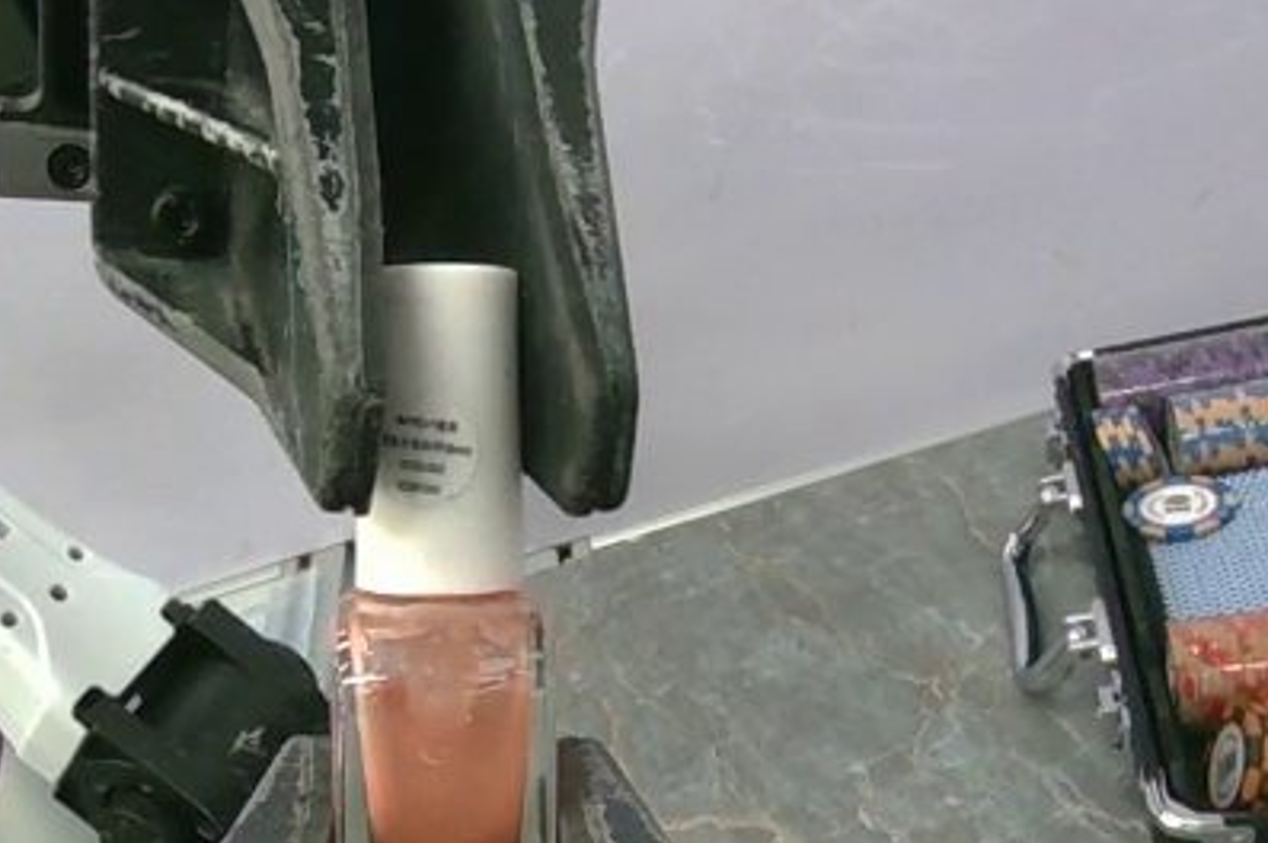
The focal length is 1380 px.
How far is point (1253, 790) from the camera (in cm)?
41.4
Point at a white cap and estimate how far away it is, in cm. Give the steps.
Location: (445, 515)
Edges: (439, 266), (439, 595)
Apparent size = 595 − 266 = 329 px
Actual size ≈ 3.0 cm
Distance from the camera = focal length × actual size / apparent size = 1380 × 3.0 / 329 = 12.6 cm
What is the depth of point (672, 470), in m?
0.780
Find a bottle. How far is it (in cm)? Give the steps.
Location: (435, 621)
Edges: (349, 600), (525, 600)
Apparent size = 525 − 349 = 176 px
Actual size ≈ 1.6 cm
Distance from the camera = focal length × actual size / apparent size = 1380 × 1.6 / 176 = 12.5 cm
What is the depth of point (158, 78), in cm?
16.6
